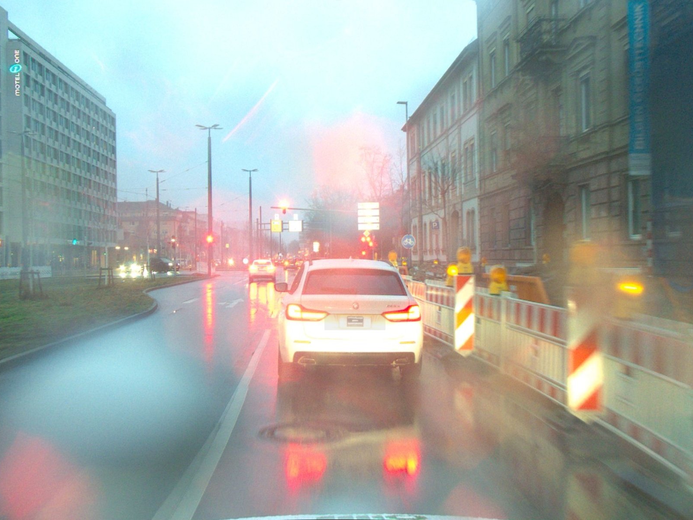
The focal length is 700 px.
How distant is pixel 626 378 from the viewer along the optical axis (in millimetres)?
5759

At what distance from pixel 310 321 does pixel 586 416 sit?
10.2 feet

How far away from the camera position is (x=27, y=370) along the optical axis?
31.5 feet

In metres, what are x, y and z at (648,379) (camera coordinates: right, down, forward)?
(2.28, 0.86, 5.33)

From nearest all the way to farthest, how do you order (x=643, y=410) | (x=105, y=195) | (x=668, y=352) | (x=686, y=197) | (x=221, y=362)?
(x=668, y=352)
(x=643, y=410)
(x=221, y=362)
(x=686, y=197)
(x=105, y=195)

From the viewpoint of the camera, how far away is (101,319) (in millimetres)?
16131

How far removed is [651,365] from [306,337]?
3623mm

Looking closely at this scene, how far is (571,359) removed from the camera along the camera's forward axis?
5998mm

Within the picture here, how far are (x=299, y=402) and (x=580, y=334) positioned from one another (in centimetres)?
309

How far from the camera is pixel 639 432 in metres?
5.36

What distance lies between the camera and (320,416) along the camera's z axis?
7.62m

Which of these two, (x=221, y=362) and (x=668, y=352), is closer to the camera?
(x=668, y=352)

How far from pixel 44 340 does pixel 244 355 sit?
6187mm

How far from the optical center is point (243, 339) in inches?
298

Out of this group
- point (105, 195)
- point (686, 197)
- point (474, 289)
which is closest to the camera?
point (474, 289)

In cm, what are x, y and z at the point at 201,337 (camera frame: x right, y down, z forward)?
(-153, 78, 736)

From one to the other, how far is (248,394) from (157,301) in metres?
15.4

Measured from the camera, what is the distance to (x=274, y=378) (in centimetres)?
762

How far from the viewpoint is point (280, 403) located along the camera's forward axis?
24.7 ft

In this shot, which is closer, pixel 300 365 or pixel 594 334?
pixel 594 334

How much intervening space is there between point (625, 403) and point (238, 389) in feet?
13.0

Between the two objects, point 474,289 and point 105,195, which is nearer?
point 474,289

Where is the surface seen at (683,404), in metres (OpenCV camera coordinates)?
(2.26, 0.92, 4.73)
